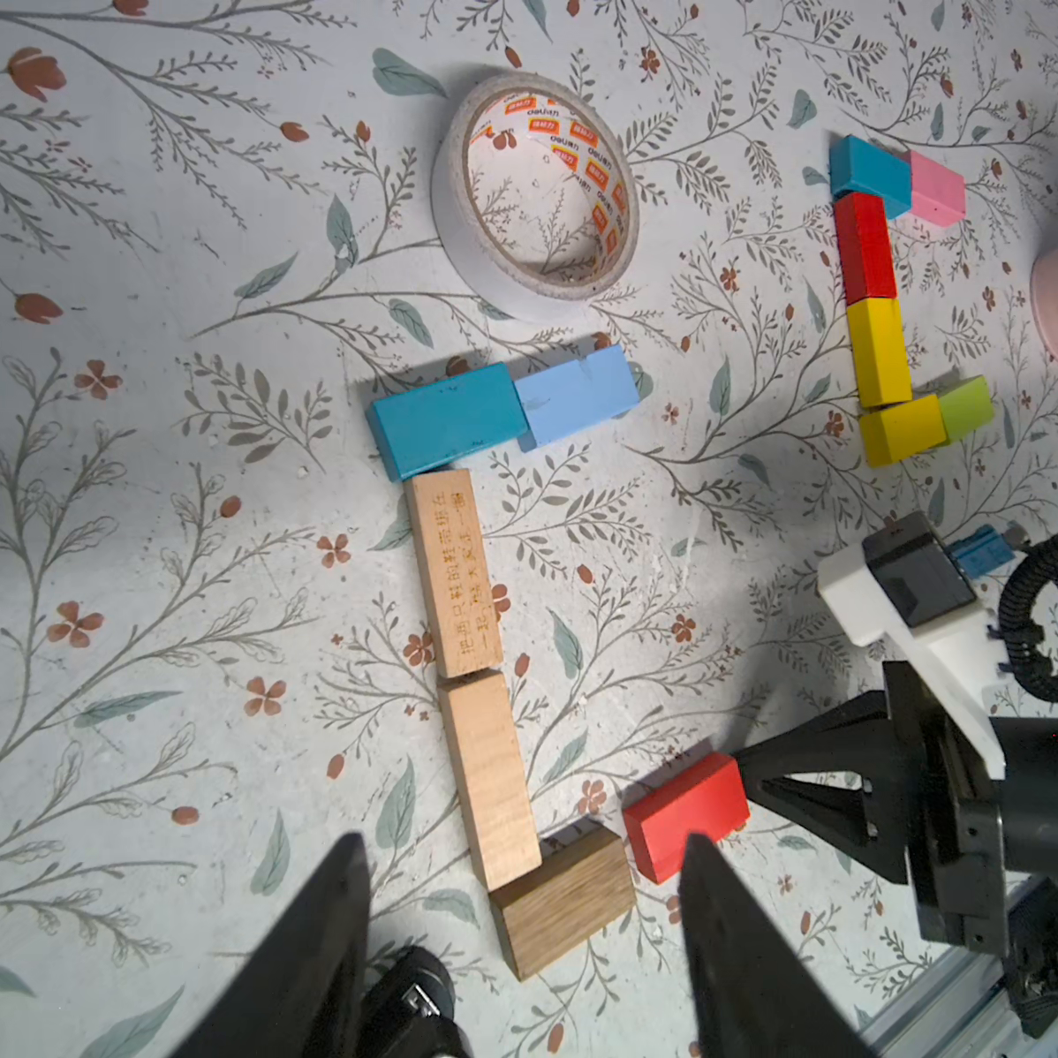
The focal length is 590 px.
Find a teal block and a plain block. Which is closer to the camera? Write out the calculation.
Teal block: at (867, 170), depth: about 36.2 cm
Plain block: at (455, 417), depth: about 23.5 cm
Compare the depths: 23.5 < 36.2
Answer: plain block
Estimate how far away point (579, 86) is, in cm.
28.8
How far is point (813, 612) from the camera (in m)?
0.337
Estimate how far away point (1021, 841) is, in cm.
21.9
